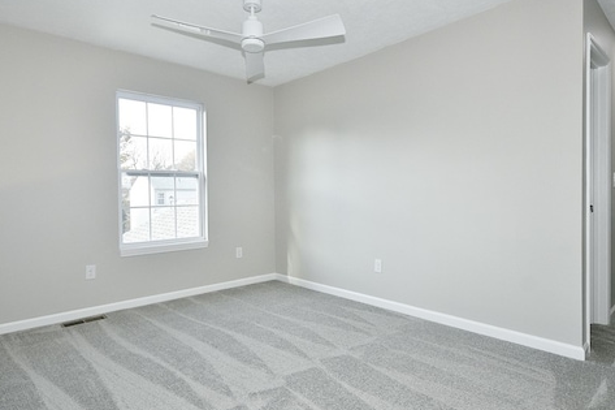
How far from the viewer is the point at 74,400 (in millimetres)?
2257

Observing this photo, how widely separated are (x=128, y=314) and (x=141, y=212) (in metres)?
0.98

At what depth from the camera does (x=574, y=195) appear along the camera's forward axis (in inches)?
101

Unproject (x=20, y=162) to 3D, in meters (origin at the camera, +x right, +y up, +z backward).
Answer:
(-2.34, 0.36, -3.38)

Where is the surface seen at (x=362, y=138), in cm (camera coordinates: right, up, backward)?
(56, 67, -402)

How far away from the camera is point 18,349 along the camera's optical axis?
2991mm

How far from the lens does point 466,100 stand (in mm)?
3121

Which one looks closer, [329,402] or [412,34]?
[329,402]

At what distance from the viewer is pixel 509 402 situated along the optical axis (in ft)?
6.85

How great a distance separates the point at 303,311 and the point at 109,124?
99.6 inches

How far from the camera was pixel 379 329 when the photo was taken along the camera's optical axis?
3241mm

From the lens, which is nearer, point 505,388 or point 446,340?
point 505,388

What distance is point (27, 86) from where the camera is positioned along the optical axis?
11.2 ft

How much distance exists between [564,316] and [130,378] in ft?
9.23

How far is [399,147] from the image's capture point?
144 inches

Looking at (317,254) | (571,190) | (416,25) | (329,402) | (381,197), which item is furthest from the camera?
(317,254)

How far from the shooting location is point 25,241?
135 inches

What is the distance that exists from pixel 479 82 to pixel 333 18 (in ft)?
4.52

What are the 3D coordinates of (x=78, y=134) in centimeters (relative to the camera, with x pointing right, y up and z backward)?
(-204, 63, -367)

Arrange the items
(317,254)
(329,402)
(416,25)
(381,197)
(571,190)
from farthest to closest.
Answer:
(317,254)
(381,197)
(416,25)
(571,190)
(329,402)

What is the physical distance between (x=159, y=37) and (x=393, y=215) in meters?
2.62

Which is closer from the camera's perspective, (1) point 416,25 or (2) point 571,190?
(2) point 571,190

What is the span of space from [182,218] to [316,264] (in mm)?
1565
